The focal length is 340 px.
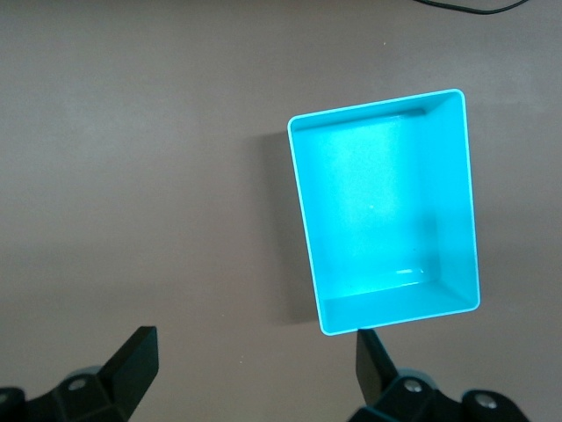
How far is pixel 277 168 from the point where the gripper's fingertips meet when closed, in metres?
0.423

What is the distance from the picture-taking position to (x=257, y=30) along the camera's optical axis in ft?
1.744

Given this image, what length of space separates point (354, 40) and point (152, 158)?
1.240 ft

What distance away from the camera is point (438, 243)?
58.3 centimetres

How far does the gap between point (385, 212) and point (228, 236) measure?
10.67 inches

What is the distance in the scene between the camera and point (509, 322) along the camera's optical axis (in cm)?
61.4

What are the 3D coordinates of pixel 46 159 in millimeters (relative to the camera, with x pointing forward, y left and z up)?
(556, 390, 87)

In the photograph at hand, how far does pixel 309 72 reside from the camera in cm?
54.3

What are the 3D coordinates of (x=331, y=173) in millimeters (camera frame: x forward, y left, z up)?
(567, -80, 65)

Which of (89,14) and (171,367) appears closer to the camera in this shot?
(89,14)

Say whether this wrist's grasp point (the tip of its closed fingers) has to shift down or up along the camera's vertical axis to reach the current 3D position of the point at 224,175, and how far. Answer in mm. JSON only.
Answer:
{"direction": "up", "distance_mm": 121}

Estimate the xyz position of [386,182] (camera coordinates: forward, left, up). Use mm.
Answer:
(571, -174, 50)

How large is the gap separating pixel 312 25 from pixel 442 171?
308 millimetres

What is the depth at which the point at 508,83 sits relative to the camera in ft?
1.805

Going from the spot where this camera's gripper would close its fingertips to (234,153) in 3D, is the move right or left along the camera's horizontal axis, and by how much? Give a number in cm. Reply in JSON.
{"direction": "left", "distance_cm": 6.9}

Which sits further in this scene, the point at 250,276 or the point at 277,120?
the point at 250,276

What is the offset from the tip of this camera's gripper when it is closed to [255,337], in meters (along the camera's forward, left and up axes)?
(0.446, 0.040, -0.165)

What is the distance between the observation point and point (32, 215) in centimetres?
57.0

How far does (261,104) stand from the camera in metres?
0.549

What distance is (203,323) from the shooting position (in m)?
0.605

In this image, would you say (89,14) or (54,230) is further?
(54,230)

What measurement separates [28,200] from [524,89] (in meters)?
0.845

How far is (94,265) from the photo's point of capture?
58.5 centimetres

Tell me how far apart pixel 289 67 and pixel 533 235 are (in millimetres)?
510

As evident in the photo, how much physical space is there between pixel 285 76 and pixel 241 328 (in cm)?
43.6
